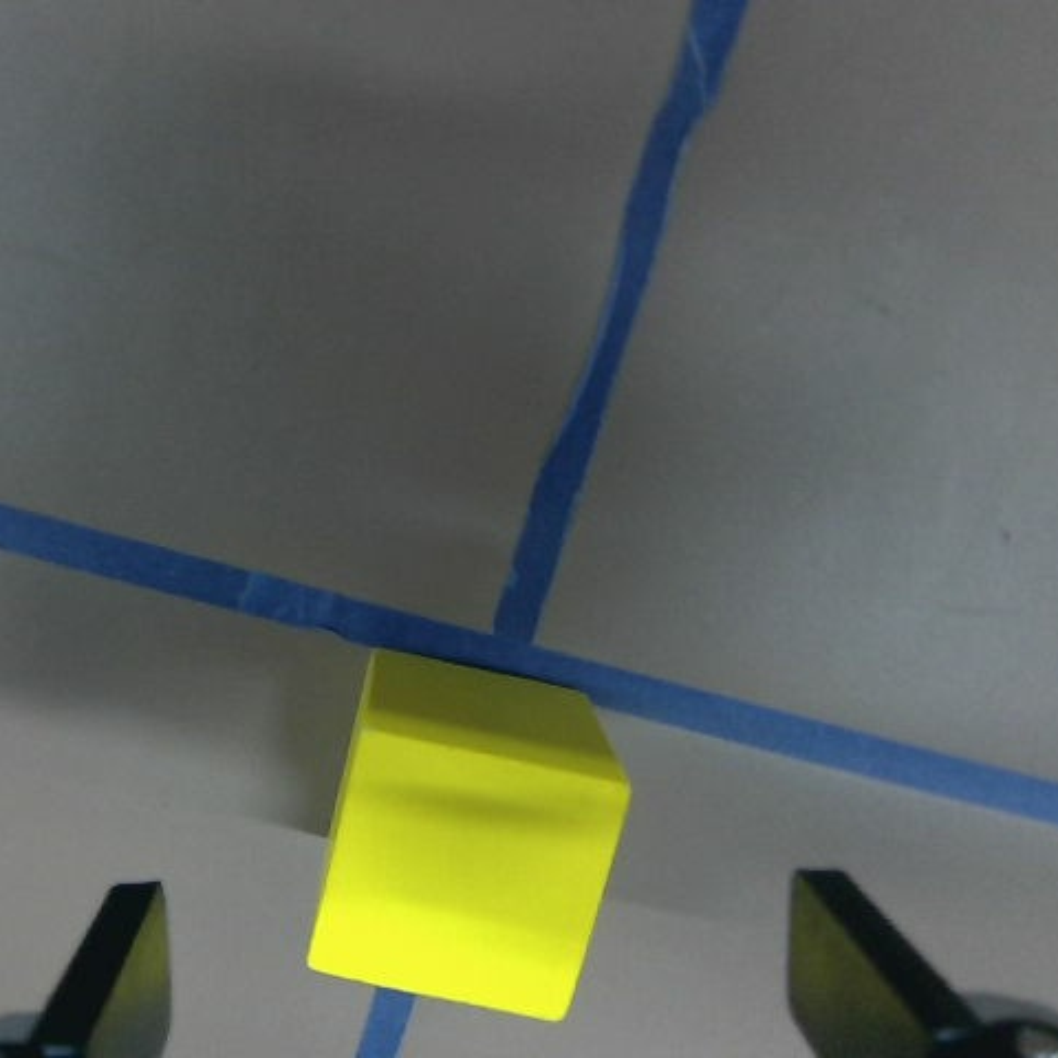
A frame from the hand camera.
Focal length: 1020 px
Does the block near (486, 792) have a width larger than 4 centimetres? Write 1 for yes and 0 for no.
1
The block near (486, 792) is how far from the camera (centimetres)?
About 18.2 centimetres from the camera.
